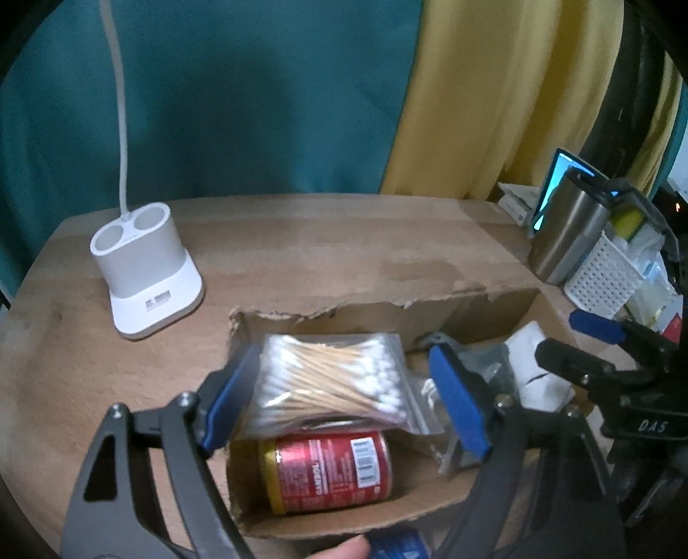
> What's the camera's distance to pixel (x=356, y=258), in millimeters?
around 292 millimeters
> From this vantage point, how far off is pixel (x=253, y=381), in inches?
around 4.0 inches
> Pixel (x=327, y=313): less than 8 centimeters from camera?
no
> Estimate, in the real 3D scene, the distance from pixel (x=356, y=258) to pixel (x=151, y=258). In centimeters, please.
around 21.3 centimeters
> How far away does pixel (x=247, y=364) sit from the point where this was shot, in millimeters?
around 97 millimeters
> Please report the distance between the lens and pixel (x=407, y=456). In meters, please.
around 0.151 meters
